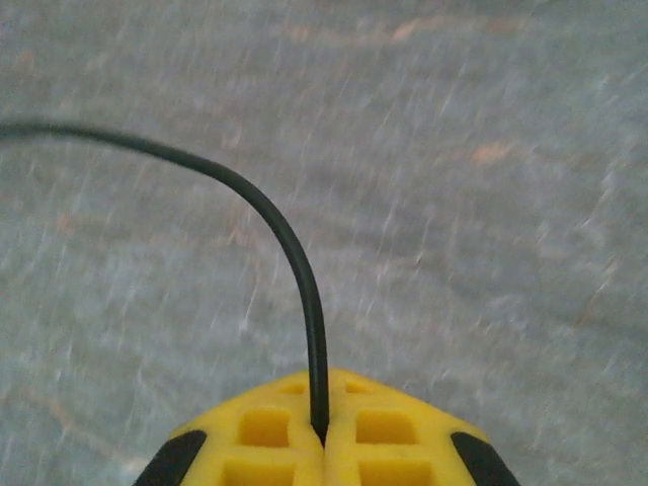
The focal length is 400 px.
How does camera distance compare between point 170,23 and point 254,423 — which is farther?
point 170,23

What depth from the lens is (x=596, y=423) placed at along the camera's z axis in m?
0.165

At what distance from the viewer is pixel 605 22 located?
0.243 m

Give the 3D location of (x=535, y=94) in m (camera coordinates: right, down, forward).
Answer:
(0.122, -0.086, 0.232)

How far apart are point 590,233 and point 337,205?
0.130m

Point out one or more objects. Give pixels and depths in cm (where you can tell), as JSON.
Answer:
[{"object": "table", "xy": [505, 203], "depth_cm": 20.9}, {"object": "black wire", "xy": [292, 243]}]

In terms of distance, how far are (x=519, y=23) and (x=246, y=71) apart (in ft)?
0.609

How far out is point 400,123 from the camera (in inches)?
9.47

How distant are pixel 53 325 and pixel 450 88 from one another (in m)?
0.276

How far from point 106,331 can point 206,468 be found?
199mm

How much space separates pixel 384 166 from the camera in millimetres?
231

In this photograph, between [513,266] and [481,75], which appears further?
[481,75]

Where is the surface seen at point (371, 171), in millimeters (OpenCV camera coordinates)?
(25, -40, 231)

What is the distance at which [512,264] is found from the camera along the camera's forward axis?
19.6cm

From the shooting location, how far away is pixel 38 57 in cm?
33.0

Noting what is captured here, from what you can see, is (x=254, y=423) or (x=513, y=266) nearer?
(x=254, y=423)

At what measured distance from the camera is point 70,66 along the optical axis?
0.318 metres

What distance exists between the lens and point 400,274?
204 millimetres
